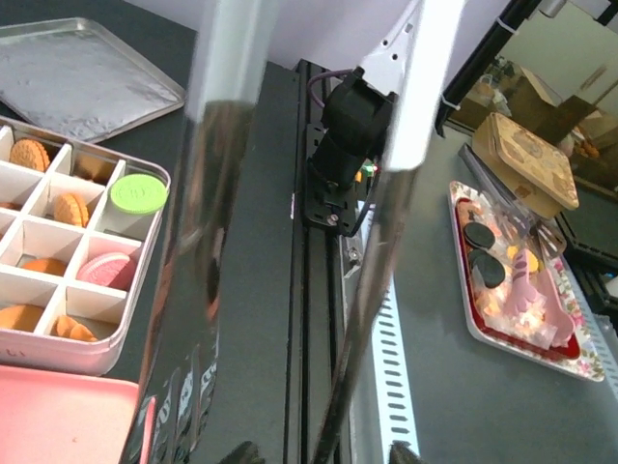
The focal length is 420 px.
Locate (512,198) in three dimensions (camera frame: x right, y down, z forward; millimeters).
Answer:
(330, -54, 669)

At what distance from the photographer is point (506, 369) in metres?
0.480

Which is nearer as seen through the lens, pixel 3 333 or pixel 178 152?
pixel 3 333

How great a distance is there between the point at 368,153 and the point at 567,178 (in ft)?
1.655

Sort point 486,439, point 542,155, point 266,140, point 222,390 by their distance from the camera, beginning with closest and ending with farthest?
point 222,390 → point 486,439 → point 266,140 → point 542,155

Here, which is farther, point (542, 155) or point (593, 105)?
point (593, 105)

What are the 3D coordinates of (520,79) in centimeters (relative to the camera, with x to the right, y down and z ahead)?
(152.9, -109.7, 296.5)

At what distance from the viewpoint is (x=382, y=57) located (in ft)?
1.340

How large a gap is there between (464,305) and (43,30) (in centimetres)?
61.8

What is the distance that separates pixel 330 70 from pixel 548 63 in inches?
111.02

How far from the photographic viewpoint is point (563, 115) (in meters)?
2.814

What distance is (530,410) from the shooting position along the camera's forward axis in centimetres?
45.4

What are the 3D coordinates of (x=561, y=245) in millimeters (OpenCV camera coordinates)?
(388, 20, 629)

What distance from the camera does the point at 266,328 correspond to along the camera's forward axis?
393mm

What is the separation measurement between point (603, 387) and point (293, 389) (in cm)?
44.2

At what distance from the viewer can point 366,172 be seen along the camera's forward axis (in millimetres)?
611

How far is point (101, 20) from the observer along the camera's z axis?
593 millimetres

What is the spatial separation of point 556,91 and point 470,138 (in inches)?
106.12

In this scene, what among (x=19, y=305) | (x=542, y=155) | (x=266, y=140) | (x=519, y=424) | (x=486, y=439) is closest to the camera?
(x=19, y=305)

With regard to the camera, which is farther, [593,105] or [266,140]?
[593,105]

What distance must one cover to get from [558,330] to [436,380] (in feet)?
0.598

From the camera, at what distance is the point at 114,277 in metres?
0.323

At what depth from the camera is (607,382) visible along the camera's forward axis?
54.3 centimetres
